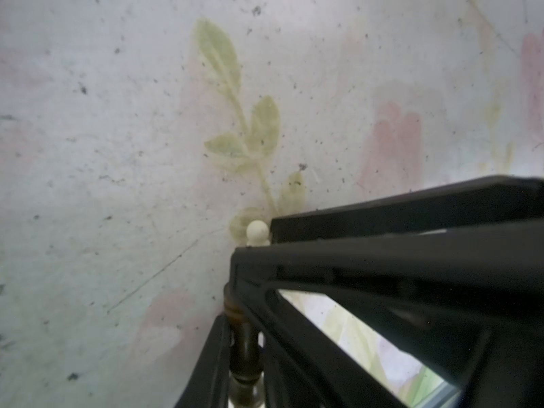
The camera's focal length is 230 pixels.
measured depth of the spot at pixel (49, 246): 6.1 cm.
camera depth of the spot at pixel (142, 24): 6.5 cm.
direct distance the spot at pixel (211, 311)–the spot at pixel (158, 373): 2.8 cm.
depth reading for the spot at pixel (465, 188): 7.1 cm.
the spot at pixel (4, 266) camera range: 5.6 cm.
the spot at pixel (158, 373) depth: 8.1 cm.
depth of the spot at pixel (125, 273): 7.2 cm.
